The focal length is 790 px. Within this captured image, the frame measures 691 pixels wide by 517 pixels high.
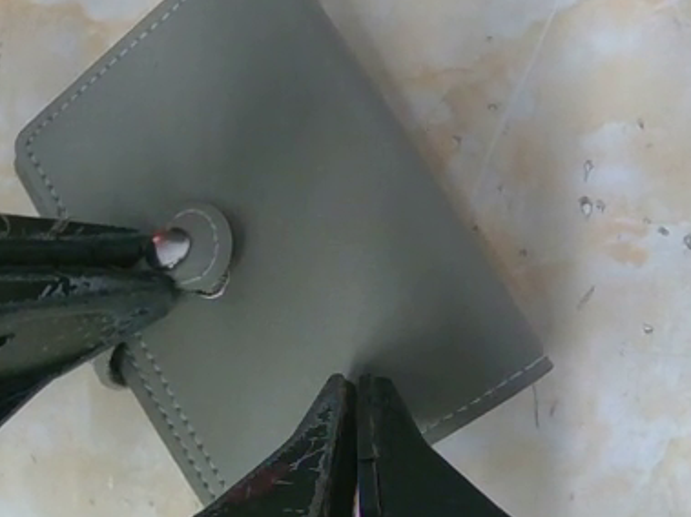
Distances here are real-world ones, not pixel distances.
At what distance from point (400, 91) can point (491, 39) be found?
0.069 ft

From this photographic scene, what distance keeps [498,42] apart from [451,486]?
98mm

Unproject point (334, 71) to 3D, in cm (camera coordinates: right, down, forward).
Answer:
(-0.2, -3.7, 15.7)

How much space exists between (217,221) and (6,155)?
0.07 metres

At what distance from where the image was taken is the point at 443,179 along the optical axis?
0.16 meters

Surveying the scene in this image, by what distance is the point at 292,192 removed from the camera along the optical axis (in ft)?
0.52

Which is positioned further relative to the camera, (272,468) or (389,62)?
(389,62)

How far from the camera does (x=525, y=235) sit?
15.7cm

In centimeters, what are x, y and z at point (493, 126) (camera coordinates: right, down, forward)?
(3.0, -2.6, 15.8)

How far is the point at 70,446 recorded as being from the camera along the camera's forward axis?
19.1cm

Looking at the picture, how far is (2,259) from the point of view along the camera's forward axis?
12.8 cm

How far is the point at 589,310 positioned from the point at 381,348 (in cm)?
4.2

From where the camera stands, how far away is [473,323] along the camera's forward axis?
14.9cm

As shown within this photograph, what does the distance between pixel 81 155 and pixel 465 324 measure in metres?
0.09

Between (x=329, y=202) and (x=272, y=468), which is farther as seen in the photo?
(x=329, y=202)

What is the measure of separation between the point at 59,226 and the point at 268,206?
4.0cm

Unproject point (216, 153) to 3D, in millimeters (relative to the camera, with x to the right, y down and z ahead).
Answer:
(-26, -21, 163)

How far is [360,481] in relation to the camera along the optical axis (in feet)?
0.31

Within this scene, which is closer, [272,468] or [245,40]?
[272,468]

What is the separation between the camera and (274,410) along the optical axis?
0.524ft

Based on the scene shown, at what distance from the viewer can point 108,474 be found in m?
0.19
